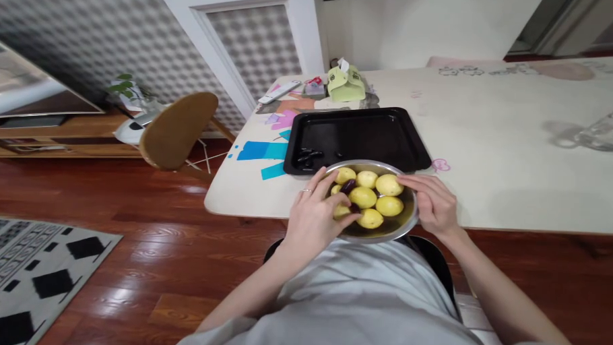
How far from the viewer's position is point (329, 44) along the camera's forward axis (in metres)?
1.087

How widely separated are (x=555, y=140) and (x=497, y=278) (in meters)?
0.446

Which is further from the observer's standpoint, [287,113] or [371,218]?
[287,113]

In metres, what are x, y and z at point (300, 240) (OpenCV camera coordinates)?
(-0.007, 0.116, 0.304)

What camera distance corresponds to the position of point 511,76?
0.619 meters

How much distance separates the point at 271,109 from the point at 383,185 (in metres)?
0.542

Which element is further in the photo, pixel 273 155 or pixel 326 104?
pixel 326 104

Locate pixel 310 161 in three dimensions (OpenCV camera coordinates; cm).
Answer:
(0.9, -3.9, 52.2)

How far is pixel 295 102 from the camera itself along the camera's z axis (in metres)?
0.717

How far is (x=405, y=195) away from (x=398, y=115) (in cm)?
32.1

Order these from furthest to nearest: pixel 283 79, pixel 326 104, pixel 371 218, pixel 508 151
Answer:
pixel 283 79
pixel 326 104
pixel 508 151
pixel 371 218

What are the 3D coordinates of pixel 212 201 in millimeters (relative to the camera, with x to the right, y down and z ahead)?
(-211, 84, 516)

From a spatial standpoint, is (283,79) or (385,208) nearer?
(385,208)

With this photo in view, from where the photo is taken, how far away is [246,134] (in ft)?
2.115

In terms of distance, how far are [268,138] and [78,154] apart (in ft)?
6.981

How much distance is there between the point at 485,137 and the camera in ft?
1.574

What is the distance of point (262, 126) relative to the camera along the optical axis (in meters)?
0.660

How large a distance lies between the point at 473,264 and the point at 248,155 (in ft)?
1.788

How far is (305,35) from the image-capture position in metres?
0.812

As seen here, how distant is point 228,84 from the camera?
47.80 inches

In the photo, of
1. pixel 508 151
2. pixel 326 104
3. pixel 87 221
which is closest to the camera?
pixel 508 151

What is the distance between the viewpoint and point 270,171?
0.528m

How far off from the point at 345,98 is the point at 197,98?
56.0 centimetres
